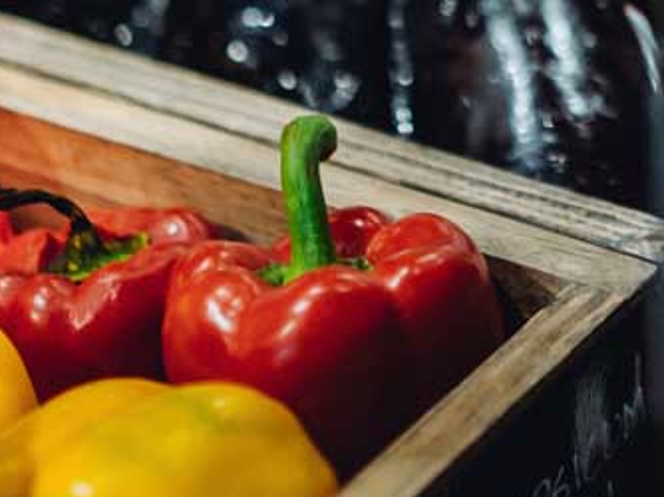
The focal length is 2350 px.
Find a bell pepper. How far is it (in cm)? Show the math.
Position in the image: (336, 311)
Endpoints: (173, 291), (499, 331)
Apparent size = sqrt((499 - 173)**2 + (331 - 291)**2) = 328 px
Real size ~ 8.3 cm
Distance from the camera = focal length * real size / apparent size = 2350 * 8.3 / 328 = 59.5 cm
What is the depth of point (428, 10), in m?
0.845
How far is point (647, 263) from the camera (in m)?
0.629
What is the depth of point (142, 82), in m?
0.726
